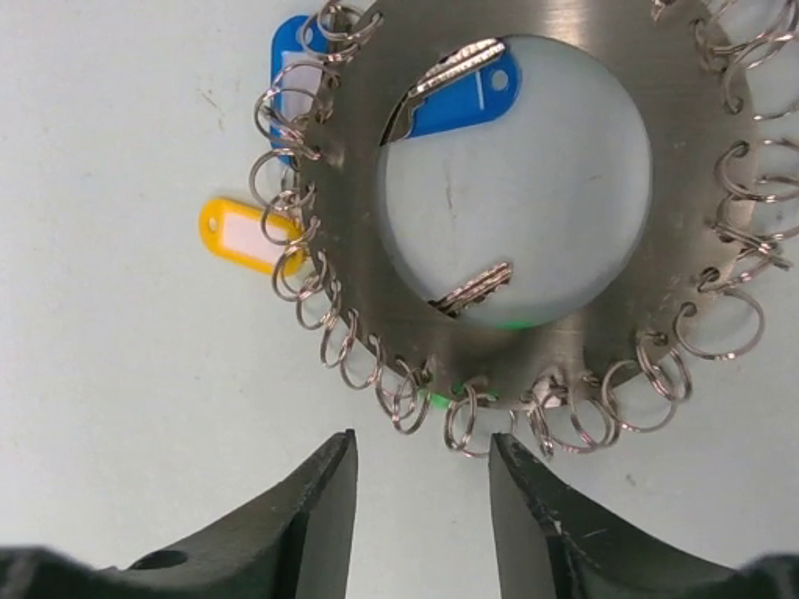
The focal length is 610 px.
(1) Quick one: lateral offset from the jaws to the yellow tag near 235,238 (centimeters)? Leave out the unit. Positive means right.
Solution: -7.4
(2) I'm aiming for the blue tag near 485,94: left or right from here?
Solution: right
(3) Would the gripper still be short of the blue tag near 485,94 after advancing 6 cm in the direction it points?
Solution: Yep.
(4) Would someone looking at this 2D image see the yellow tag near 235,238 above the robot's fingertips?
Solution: Yep.
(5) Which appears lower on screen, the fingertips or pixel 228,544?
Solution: Pixel 228,544.
